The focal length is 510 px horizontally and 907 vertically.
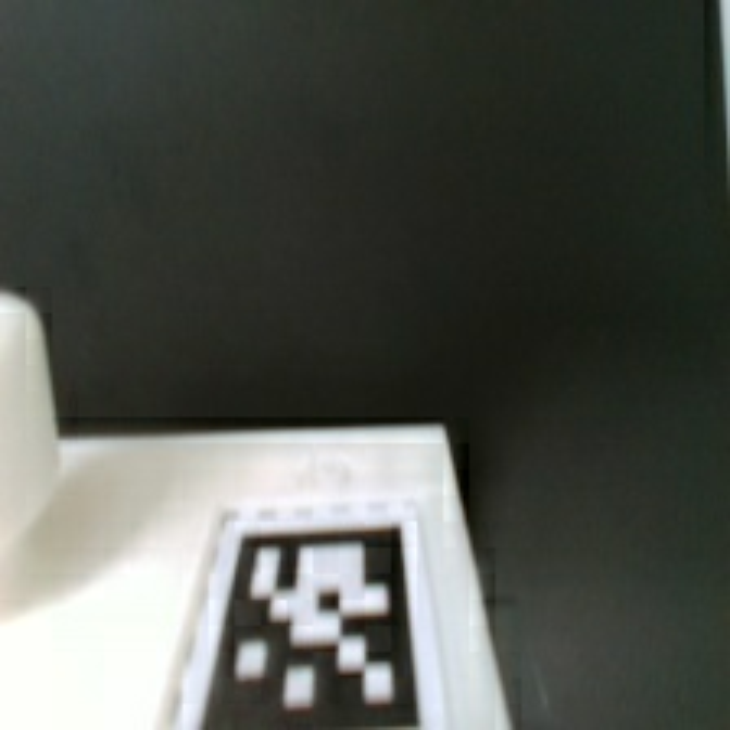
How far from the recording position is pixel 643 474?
0.095 meters

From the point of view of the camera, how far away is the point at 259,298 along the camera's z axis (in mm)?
88

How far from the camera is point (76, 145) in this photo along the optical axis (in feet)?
0.273

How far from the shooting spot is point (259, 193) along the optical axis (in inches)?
3.35

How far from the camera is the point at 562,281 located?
89 millimetres

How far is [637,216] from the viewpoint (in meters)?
0.088

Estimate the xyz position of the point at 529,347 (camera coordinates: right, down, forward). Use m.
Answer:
(0.028, -0.001, 0.091)

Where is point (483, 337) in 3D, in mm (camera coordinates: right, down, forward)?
(20, -2, 90)

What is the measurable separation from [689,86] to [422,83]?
0.145 feet

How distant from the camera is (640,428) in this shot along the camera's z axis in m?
0.094

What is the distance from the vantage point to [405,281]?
3.47 inches

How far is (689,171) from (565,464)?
1.36 inches

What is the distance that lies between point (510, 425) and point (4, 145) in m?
0.089

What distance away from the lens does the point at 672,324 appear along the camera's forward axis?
9.1 centimetres

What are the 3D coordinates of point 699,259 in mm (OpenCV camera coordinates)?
(57, -10, 89)
